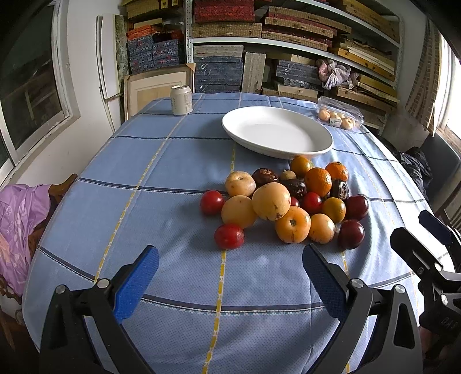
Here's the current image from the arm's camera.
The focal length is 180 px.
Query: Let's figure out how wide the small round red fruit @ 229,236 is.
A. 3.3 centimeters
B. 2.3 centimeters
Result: A.
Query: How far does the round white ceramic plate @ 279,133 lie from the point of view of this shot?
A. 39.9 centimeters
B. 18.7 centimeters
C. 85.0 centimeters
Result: A.
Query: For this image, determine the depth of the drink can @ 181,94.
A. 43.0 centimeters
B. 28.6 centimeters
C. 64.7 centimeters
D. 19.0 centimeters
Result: A.
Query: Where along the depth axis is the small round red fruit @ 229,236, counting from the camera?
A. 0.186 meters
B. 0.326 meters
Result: A.
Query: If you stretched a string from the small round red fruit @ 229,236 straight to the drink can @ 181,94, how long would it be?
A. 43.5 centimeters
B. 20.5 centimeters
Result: A.
